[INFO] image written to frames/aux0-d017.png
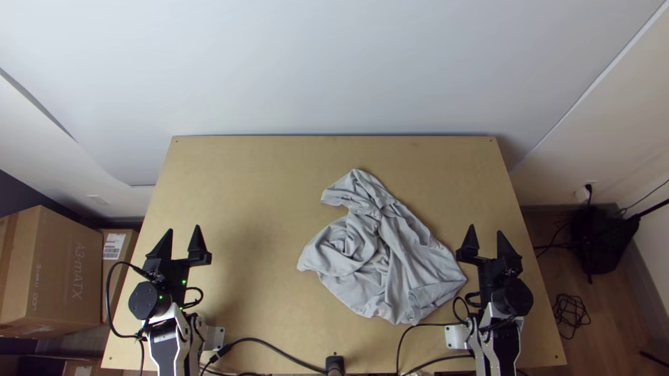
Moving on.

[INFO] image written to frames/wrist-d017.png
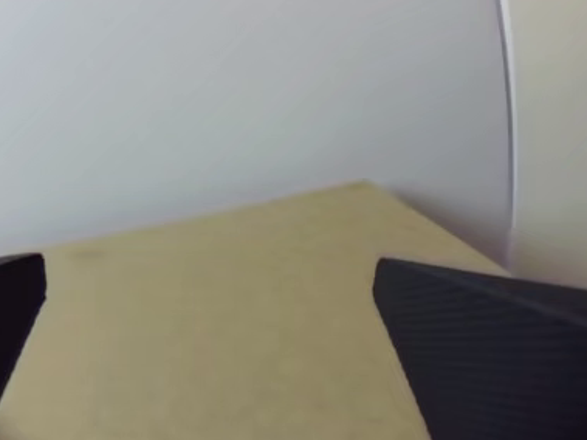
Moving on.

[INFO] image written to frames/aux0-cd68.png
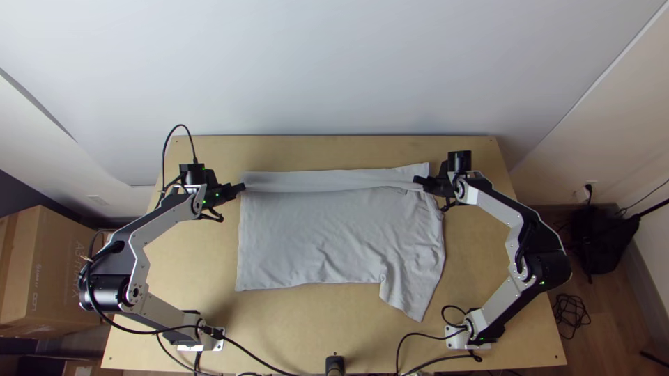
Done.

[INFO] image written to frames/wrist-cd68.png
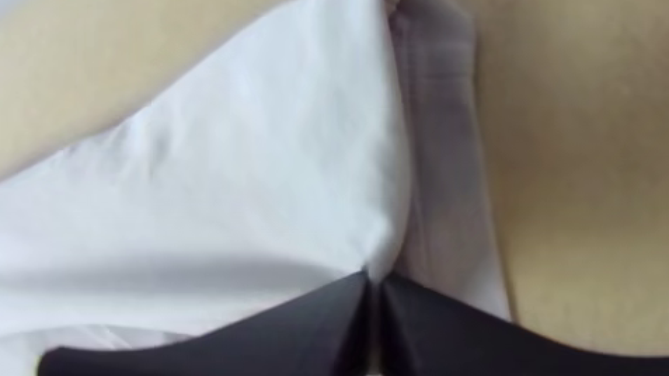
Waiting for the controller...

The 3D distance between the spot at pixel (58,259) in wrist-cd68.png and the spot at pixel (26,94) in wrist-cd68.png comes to 12cm.
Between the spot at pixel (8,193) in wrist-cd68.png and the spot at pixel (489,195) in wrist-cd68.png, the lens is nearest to the spot at pixel (489,195) in wrist-cd68.png.
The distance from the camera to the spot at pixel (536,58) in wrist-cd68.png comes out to 14cm.
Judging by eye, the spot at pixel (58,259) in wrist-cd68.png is 19cm from the camera.
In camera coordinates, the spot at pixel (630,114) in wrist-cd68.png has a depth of 12cm.
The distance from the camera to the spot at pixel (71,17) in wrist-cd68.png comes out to 24cm.
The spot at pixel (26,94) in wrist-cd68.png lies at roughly 24cm from the camera.
